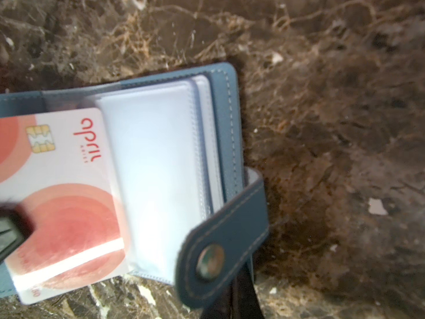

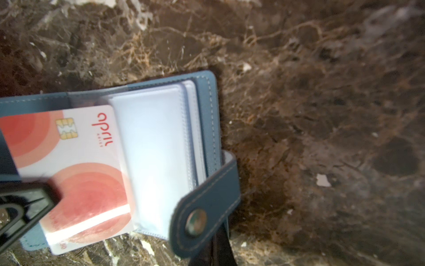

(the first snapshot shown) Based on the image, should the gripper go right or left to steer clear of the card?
right
